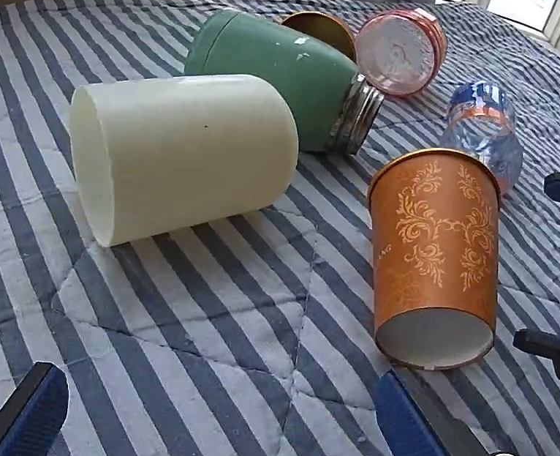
- Point [243, 121] and point [262, 207]: how much farther off is the second one?
- 3.6 centimeters
- Point [172, 422] and point [471, 32]: how much farther off is the second one?
- 60.3 centimeters
- Point [178, 448] and point [47, 307]: how much farther off is the second one?
- 2.5 centimeters
- Please compute the straight-line distance between point [471, 32] and point [262, 207].
- 74.1 centimeters
- For the log: distance between point [243, 121] and point [178, 448]?
- 13.7 centimeters
- How far is point [119, 405] from point [47, 307]?
- 5.4 centimeters
- Determine whether point [119, 405] is positioned at a distance of less than 7 centimeters from the camera. (yes/no)
- no
